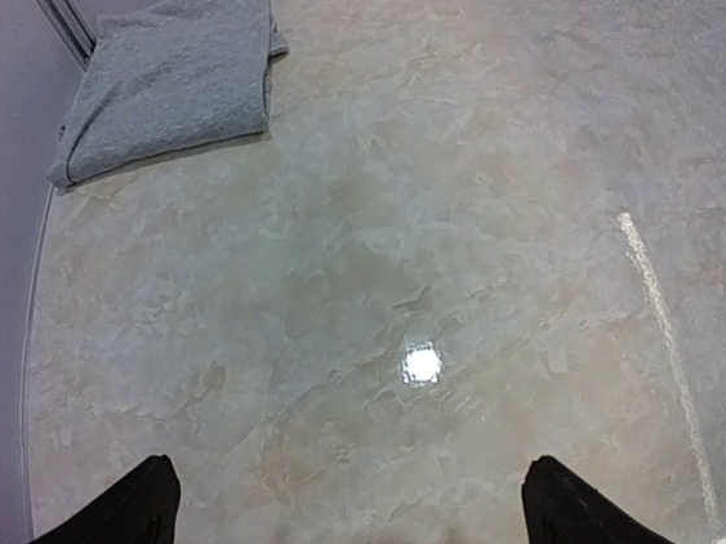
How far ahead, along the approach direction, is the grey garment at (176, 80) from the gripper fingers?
339 mm.
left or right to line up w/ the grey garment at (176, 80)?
Left.
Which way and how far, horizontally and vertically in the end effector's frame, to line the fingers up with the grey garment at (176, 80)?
Left: 163 mm and up: 87 mm.
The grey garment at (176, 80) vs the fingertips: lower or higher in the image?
Higher.
